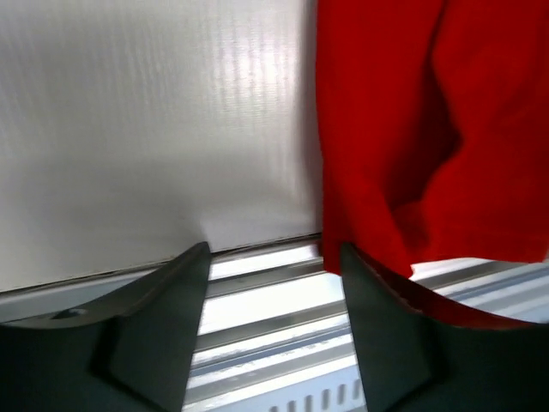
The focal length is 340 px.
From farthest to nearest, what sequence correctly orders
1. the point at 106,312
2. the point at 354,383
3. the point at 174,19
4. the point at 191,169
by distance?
1. the point at 354,383
2. the point at 191,169
3. the point at 174,19
4. the point at 106,312

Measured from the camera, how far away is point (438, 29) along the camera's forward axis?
0.143m

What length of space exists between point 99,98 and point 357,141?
0.102 metres

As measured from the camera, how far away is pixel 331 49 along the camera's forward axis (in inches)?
5.20

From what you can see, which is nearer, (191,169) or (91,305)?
(91,305)

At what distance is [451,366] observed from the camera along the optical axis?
0.056 m

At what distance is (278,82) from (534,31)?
4.97 inches

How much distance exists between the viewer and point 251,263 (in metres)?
0.156

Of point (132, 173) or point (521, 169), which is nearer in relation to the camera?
point (132, 173)

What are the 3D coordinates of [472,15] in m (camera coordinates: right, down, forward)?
(0.085, -0.085, 0.145)

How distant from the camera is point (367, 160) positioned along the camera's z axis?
0.152 m

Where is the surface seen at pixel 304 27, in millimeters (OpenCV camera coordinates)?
(11, -70, 128)

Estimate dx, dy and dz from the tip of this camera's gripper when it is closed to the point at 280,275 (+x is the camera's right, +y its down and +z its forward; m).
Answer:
(0.004, 0.014, 0.014)

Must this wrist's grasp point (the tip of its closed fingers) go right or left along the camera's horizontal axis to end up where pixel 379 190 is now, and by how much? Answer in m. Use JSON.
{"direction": "right", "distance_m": 0.050}

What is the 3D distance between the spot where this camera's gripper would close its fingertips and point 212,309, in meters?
0.042

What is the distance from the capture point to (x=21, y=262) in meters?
0.129

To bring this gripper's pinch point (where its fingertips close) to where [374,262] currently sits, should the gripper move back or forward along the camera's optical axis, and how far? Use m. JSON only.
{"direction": "back", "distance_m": 0.031}

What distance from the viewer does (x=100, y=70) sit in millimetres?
115

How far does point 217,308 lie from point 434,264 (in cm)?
12.3

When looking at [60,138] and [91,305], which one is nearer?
[91,305]

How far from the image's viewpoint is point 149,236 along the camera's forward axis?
141 millimetres

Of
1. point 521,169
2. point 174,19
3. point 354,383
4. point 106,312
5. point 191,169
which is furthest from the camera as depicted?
point 354,383

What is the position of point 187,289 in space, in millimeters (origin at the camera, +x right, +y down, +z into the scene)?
(-31, 27, 117)

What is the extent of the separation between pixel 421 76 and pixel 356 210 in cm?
6.6

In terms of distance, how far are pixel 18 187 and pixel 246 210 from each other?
0.281ft

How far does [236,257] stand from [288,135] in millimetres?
59

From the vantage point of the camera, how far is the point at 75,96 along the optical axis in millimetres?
116
